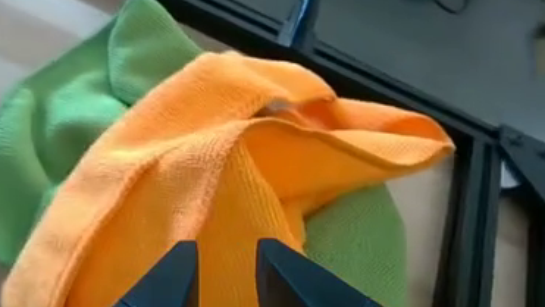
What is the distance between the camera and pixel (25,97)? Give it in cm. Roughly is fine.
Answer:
Roughly 24 cm
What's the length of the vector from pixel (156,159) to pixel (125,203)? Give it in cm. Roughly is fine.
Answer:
Roughly 2 cm
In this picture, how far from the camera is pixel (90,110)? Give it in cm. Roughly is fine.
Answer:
Roughly 25 cm
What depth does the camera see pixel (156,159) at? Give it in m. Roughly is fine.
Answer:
Roughly 0.18 m
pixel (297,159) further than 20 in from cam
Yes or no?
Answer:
No
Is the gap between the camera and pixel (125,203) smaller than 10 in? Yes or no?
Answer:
Yes
